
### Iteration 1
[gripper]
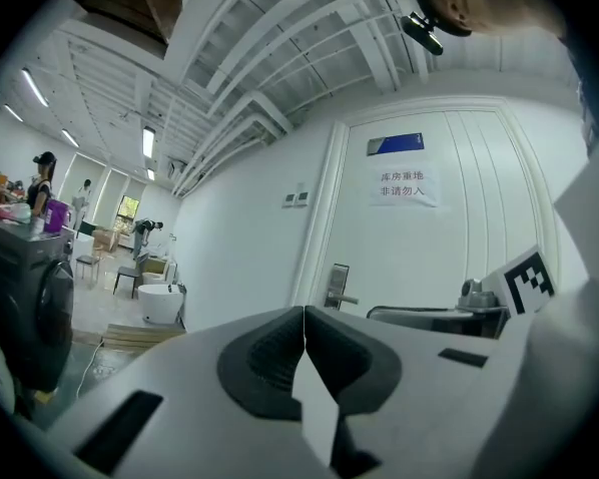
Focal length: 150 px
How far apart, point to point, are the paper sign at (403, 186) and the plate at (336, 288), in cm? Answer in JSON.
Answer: {"estimate_cm": 52.2}
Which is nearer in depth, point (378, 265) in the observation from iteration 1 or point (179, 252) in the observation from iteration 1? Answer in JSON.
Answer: {"estimate": "point (378, 265) in the observation from iteration 1"}
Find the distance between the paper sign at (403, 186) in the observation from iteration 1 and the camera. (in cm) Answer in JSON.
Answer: {"estimate_cm": 54.4}

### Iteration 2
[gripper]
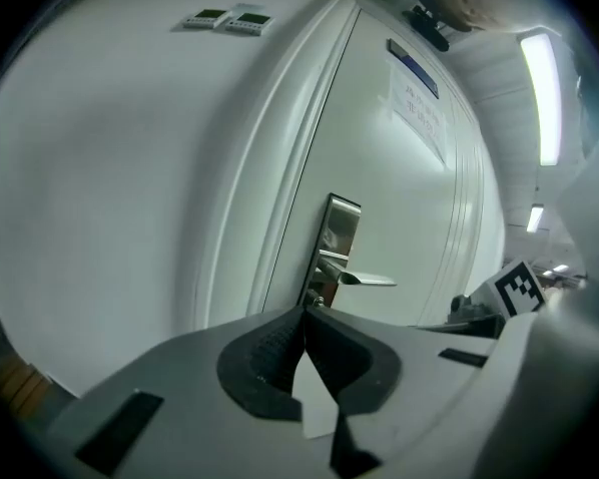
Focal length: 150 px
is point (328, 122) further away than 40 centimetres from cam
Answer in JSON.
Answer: {"estimate": false}
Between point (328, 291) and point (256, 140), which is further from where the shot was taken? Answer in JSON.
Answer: {"estimate": "point (328, 291)"}
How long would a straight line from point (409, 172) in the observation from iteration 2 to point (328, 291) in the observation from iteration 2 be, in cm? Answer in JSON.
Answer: {"estimate_cm": 34.5}
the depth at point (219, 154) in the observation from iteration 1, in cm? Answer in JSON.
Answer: {"estimate_cm": 188.2}
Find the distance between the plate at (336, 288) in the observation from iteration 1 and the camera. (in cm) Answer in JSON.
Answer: {"estimate_cm": 61.3}
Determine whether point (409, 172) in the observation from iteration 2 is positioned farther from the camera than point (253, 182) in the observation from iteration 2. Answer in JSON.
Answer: {"estimate": true}
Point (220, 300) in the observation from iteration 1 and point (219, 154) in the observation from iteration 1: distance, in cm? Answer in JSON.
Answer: {"estimate_cm": 197.6}
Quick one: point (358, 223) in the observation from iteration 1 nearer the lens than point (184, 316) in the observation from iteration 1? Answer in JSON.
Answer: {"estimate": true}
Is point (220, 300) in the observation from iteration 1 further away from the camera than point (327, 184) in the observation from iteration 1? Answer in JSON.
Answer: {"estimate": true}
